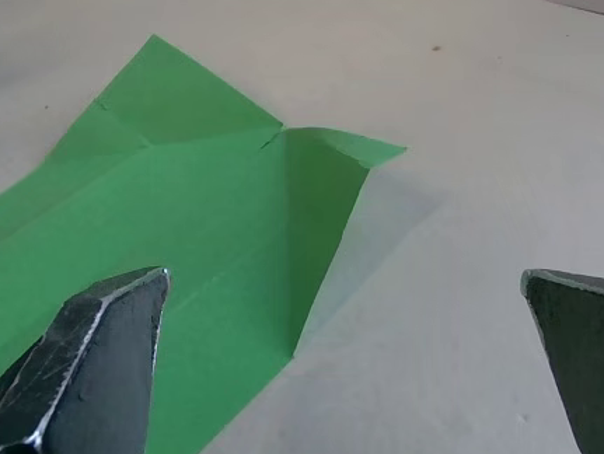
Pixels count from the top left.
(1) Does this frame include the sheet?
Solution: Yes.
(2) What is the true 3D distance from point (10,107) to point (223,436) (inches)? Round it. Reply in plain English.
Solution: Roughly 8 inches.
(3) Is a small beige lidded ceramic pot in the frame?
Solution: No.
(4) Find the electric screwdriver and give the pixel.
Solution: I don't see any electric screwdriver in this image.
